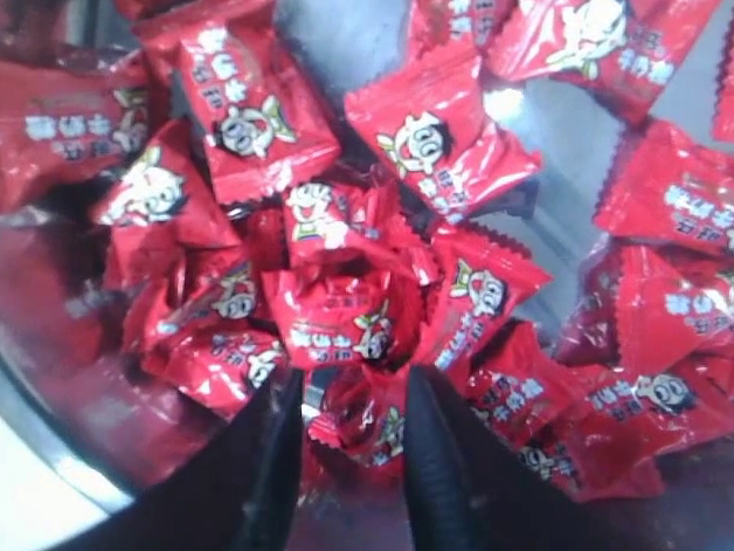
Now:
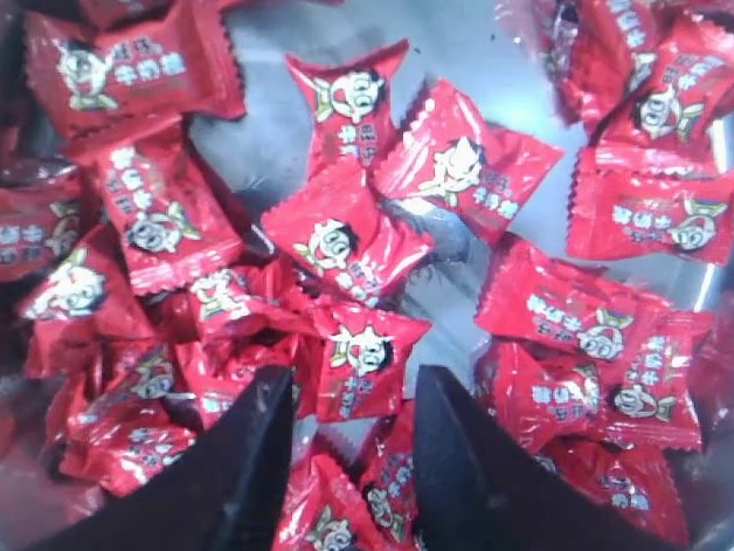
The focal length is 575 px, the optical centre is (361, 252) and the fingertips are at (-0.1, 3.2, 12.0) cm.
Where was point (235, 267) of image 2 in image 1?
[335, 185]
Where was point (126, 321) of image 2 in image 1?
[210, 227]
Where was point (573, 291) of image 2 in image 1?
[727, 179]
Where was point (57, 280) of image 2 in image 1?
[132, 182]
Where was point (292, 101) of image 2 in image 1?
out of view
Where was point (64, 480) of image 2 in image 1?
[145, 380]
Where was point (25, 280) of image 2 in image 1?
[95, 180]
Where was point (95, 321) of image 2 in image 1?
[176, 226]
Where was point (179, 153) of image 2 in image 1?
[273, 36]
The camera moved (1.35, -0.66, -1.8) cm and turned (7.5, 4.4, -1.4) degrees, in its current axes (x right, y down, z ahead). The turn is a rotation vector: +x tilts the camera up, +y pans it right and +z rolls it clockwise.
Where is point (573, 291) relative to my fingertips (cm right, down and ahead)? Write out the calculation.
Same point in image 1: (727, 179)
Lens distortion: small
Corrected for the turn = (727, 179) rotated by (-7.5, -4.4, 1.4) degrees = (666, 264)
Disparity in x = 666 − 573 = 93 px
Pixels from centre = 666 − 361 = 305 px
Depth = (focal length × move right − pixels from centre × move ahead) ÷ disparity = (575 × 1.35 − 305 × (-1.8)) ÷ 93 = (776.25 − (-549)) ÷ 93 = 1325.25 ÷ 93 = 14.2 cm
Right of the camera = (x − centre x) × depth ÷ focal length = (573 − 361) × 14.2 ÷ 575 = 5.2 cm
Down from the camera = (y − centre y) × depth ÷ focal length = (291 − 252) × 14.2 ÷ 575 = 1.0 cm
Offset = (right, down, depth) − fingertips = (5.2, 1.0, 14.2) − (-0.1, 3.2, 12.0) = (5.3, -2.2, 2.2) cm
Would the fingertips close on that exact spot? no
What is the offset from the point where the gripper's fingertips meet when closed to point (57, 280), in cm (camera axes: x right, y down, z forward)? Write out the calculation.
Same point in image 1: (132, 182)
Lens distortion: small
Corrected for the turn = (132, 182) rotated by (-7.5, -4.4, 1.4) degrees = (82, 250)
Disparity in y = 250 − 280 = -30 px
Pixels from centre = 250 − 252 = -2 px
Depth = (focal length × move down − pixels from centre × move ahead) ÷ disparity = (575 × (-0.66) − (-2) × (-1.8)) ÷ (-30) = (-379.5 − 3.6) ÷ (-30) = -383.1 ÷ (-30) = 12.8 cm
Right of the camera = (x − centre x) × depth ÷ focal length = (57 − 361) × 12.8 ÷ 575 = -6.8 cm
Down from the camera = (y − centre y) × depth ÷ focal length = (280 − 252) × 12.8 ÷ 575 = 0.6 cm
Offset = (right, down, depth) − fingertips = (-6.8, 0.6, 12.8) − (-0.1, 3.2, 12.0) = (-6.7, -2.6, 0.8) cm
Would the fingertips close on that exact spot? no
